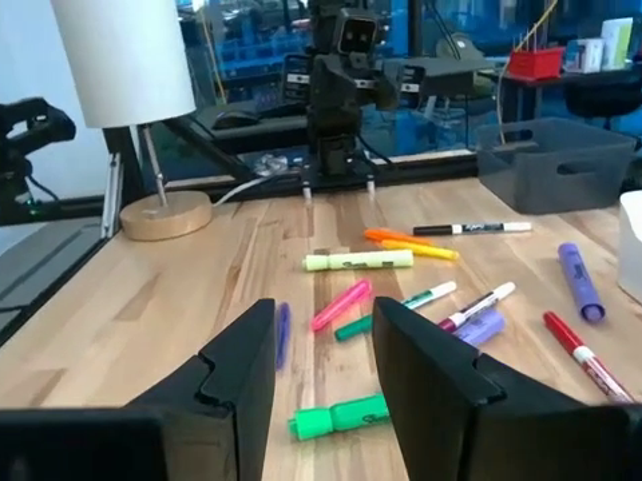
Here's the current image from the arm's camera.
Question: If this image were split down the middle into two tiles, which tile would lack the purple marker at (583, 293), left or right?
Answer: Left.

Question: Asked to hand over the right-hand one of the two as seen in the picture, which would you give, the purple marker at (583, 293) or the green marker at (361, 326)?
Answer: The purple marker.

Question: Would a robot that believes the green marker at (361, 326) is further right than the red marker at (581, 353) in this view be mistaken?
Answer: Yes.

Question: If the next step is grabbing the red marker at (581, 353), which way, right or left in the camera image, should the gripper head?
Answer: Right.

